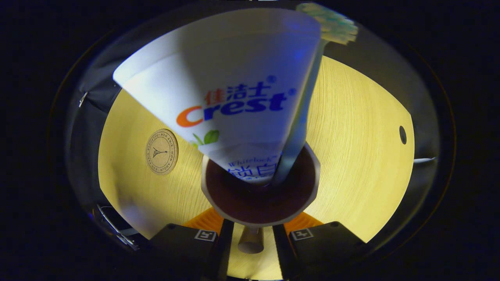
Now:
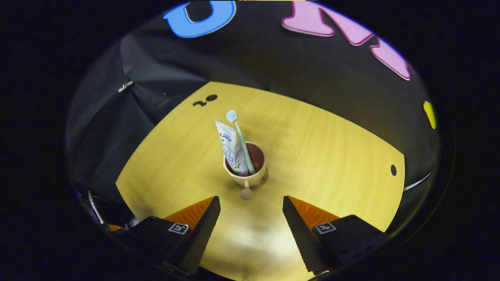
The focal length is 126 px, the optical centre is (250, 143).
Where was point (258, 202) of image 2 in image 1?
[173, 193]
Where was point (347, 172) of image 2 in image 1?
[324, 138]
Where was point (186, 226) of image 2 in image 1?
on the gripper
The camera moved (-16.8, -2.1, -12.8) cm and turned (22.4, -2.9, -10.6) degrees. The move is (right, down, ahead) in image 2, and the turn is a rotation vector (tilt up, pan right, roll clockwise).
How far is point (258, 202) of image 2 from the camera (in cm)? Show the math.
In image 1: (173, 193)
Lens distortion: too large to triangulate
Depth by eye ~ 26.4 cm
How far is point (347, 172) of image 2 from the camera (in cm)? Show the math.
In image 1: (324, 138)
Lens distortion: too large to triangulate
Depth by eye ~ 27.5 cm
